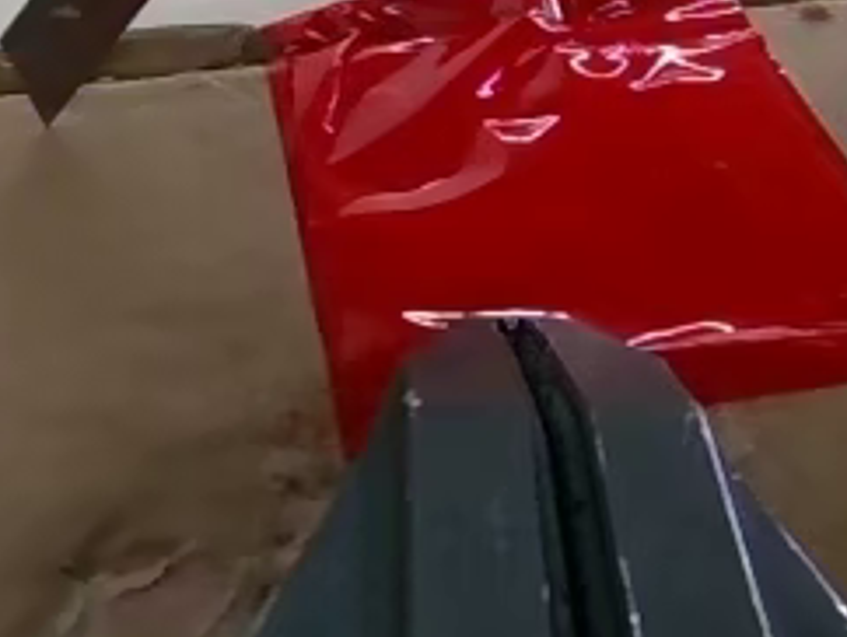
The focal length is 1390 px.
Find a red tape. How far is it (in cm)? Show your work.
Position in the image: (593, 166)
Endpoints: (298, 230), (842, 153)
Size in pixels = sqrt((842 - 298)**2 + (230 - 153)**2) = 549 px
True size ~ 5.1 cm
Depth = focal length * true size / size in pixels = 1390 * 5.1 / 549 = 12.9 cm
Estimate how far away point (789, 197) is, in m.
0.124
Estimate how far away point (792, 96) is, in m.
0.134
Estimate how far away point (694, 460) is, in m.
0.073
